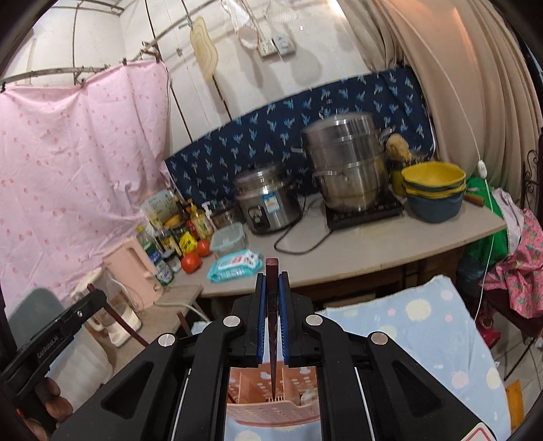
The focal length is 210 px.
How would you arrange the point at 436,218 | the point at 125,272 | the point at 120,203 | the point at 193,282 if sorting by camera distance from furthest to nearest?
the point at 120,203 → the point at 193,282 → the point at 125,272 → the point at 436,218

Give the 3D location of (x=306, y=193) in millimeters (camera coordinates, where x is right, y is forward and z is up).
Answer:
(181, 1101, 184)

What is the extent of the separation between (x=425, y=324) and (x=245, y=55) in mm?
1344

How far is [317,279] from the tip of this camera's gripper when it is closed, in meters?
0.446

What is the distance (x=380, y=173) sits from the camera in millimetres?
630

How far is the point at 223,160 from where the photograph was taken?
106.6 centimetres

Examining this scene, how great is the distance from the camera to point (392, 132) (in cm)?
78.8

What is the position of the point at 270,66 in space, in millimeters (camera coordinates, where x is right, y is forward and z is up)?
(-14, 876, 854)

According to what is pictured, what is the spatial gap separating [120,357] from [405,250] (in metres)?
0.889

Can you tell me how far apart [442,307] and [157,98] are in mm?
1529

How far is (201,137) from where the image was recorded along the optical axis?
3.324ft

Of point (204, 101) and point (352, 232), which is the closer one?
point (352, 232)

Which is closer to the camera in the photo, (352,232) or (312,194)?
(352,232)

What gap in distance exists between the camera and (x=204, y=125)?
1.082 metres

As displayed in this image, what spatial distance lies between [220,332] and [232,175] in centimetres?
111.1

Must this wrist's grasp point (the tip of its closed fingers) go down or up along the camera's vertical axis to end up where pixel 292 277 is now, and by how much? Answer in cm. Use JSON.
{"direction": "down", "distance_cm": 10.4}

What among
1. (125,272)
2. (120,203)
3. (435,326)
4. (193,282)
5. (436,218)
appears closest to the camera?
(435,326)

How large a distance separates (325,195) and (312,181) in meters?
0.341

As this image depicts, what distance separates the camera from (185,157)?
1.090 metres

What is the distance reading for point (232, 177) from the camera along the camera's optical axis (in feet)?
3.671

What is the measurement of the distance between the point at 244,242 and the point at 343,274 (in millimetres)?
442

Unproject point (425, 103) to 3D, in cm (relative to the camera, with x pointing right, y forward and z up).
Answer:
(69.8, 64.3, 57.0)

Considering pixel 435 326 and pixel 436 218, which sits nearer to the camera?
pixel 435 326

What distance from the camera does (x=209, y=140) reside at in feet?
3.333

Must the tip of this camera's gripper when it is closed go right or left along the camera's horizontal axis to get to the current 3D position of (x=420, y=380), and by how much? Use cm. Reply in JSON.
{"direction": "right", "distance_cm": 4.3}

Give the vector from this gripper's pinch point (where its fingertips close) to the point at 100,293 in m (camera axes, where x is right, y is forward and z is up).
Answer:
(-0.177, 0.023, -0.030)

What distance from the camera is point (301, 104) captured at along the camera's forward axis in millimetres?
852
